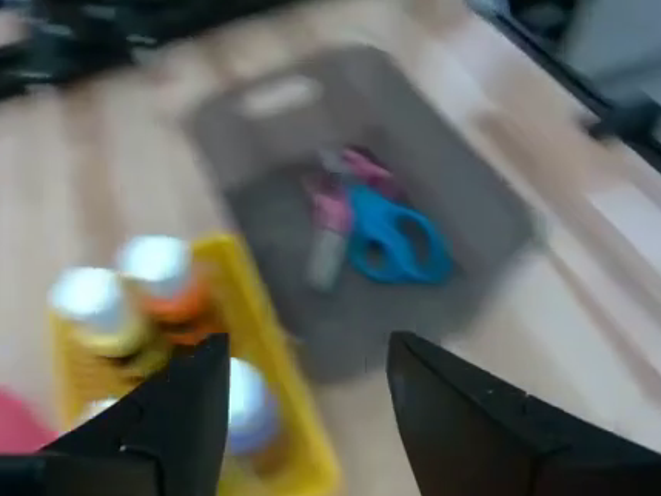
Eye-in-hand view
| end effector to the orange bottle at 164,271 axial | 0.12 m. |
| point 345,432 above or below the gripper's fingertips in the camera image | Below. |
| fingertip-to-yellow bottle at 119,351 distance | 0.16 m. |
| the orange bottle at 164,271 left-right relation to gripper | Left. |
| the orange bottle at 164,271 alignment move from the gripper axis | Left: 0.06 m, down: 0.02 m. |
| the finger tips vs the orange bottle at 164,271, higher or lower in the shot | Lower. |
